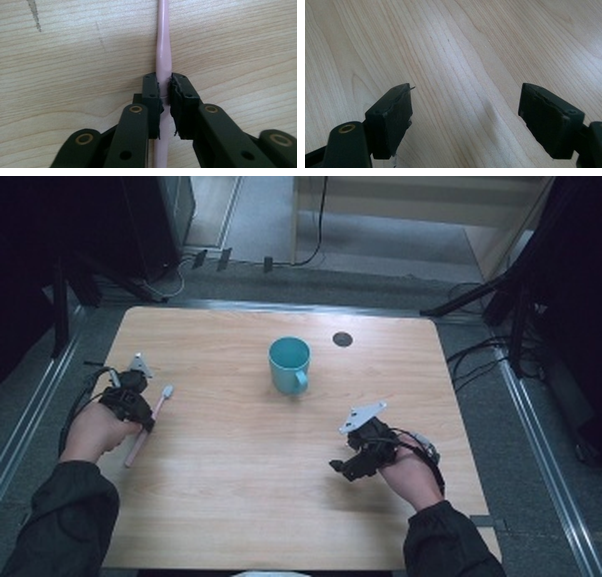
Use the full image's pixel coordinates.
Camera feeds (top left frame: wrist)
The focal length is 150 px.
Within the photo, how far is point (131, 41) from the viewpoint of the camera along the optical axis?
0.323 ft

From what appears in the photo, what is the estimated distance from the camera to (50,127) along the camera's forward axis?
108 mm

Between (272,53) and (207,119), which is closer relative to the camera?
(207,119)

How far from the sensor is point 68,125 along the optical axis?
0.359 ft

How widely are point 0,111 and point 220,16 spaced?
160 millimetres

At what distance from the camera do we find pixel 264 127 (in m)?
0.123

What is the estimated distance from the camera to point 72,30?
0.308ft

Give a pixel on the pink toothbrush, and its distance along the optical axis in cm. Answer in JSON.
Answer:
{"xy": [162, 52], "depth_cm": 9.5}

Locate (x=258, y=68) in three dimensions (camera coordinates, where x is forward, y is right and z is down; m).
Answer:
(0.110, 0.080, -0.012)

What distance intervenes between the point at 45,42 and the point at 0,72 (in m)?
0.035

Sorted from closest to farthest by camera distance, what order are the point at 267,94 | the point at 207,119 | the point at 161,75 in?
the point at 207,119
the point at 161,75
the point at 267,94

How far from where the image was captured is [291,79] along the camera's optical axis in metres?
0.114

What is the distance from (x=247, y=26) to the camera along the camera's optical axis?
102mm

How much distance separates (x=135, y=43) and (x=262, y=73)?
95mm

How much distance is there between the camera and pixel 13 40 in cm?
9.3

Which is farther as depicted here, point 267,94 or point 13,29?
point 267,94

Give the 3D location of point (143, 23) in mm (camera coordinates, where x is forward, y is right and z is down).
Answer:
(96, -3, -38)
